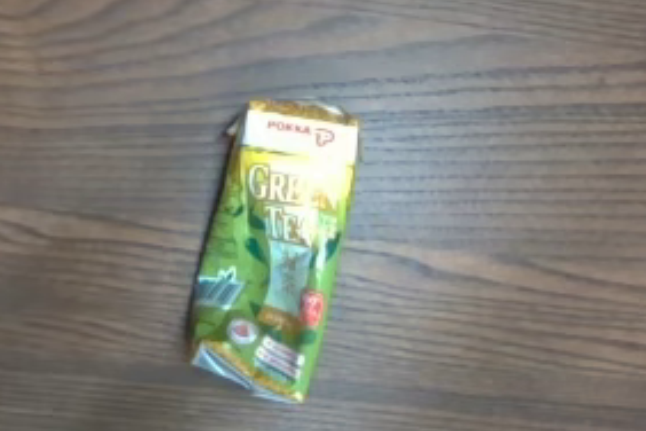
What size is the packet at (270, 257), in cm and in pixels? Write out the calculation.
Actual size ≈ 13.2 cm
Edges: (243, 385), (305, 103)
Size in the image = √((305 - 243)² + (385 - 103)²) = 289 px
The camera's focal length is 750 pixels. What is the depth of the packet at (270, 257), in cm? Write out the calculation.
Distance = focal length × actual size / size in the image = 750 × 13.2 / 289 = 34.3 cm
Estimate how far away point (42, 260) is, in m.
0.372
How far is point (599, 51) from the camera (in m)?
0.409
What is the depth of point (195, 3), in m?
0.390
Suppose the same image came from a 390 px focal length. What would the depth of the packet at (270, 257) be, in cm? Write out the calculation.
Distance = focal length × actual size / size in the image = 390 × 13.2 / 289 = 17.8 cm
